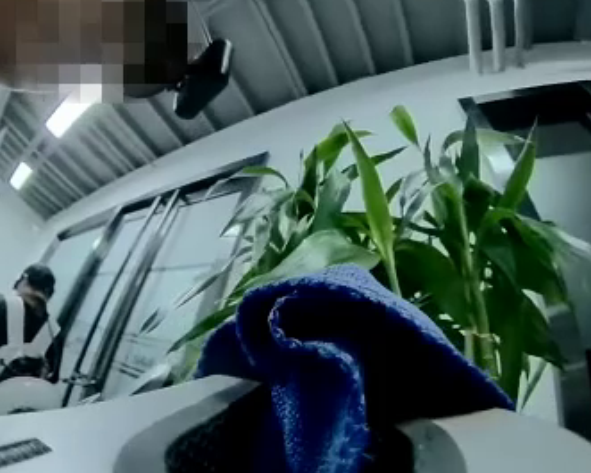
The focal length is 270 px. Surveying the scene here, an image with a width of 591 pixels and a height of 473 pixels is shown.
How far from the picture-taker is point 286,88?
2.062 m

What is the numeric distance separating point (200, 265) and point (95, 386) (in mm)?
971

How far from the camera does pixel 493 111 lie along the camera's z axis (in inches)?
42.68

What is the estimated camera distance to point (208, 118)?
7.878 ft

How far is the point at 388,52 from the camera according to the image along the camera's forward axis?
167.7cm

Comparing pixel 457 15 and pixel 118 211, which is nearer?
pixel 457 15

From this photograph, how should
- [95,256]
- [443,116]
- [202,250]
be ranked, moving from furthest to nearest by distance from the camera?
[95,256] → [202,250] → [443,116]

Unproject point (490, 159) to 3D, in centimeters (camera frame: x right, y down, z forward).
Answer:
(81.0, -31.6, 95.2)

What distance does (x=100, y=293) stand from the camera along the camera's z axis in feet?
6.076

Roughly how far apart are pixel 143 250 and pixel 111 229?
3.184 feet

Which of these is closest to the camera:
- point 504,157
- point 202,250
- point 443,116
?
point 504,157

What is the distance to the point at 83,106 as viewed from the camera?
211.5 cm

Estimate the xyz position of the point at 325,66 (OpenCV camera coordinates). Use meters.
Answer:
(0.230, -1.307, 1.860)

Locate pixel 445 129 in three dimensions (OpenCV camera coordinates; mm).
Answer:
(736, -524, 1166)

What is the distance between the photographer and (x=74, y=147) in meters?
2.899

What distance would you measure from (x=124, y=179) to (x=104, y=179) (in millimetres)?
578

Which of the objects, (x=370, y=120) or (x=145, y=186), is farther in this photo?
(x=145, y=186)

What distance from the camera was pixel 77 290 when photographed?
2.007m

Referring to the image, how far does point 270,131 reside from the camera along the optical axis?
6.399 feet

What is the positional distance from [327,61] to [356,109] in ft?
1.847

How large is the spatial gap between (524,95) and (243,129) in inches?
78.82

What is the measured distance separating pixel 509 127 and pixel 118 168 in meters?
4.008
